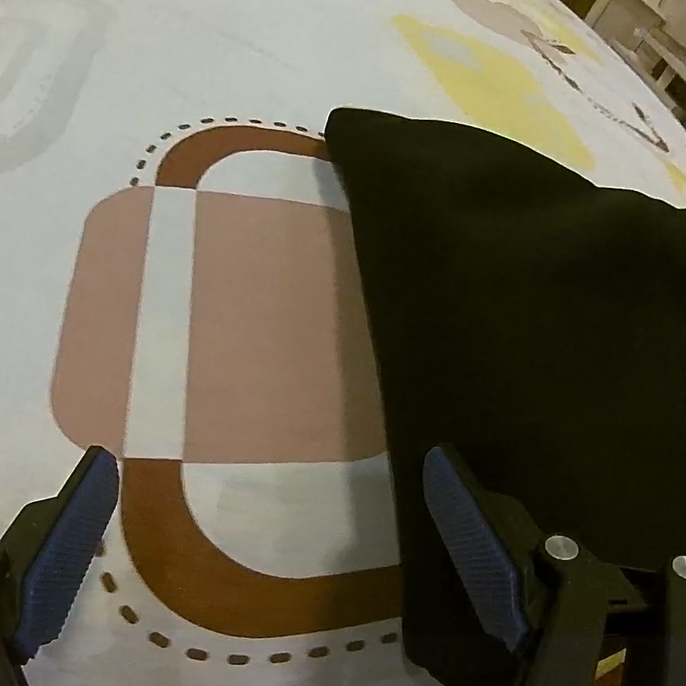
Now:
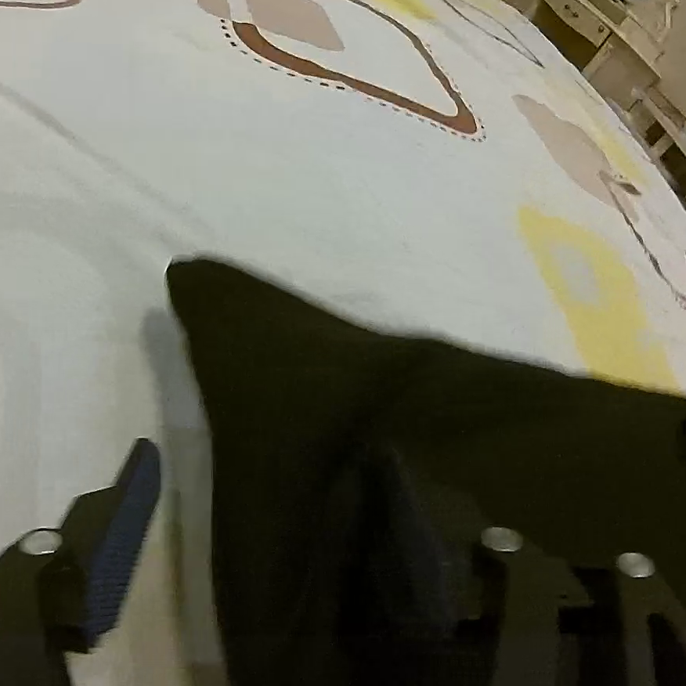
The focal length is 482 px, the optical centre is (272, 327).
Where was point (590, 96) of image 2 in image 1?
[555, 8]
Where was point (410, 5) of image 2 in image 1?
out of view
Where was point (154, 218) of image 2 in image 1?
out of view
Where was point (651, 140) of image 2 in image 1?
[657, 75]
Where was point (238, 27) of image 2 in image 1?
out of view
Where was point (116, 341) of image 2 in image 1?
[82, 22]
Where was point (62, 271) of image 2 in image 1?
[63, 8]
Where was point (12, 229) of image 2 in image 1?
[41, 0]
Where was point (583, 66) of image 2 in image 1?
[584, 12]
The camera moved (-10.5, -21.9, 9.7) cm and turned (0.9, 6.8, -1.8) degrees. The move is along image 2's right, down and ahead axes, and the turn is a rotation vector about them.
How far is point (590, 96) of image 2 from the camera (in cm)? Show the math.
Same point in image 1: (555, 8)
Lens distortion: too large to triangulate
Depth by eye ≈ 82.9 cm
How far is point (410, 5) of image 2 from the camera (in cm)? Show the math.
Same point in image 1: out of view, so can't triangulate
Depth by eye ≈ 56.0 cm
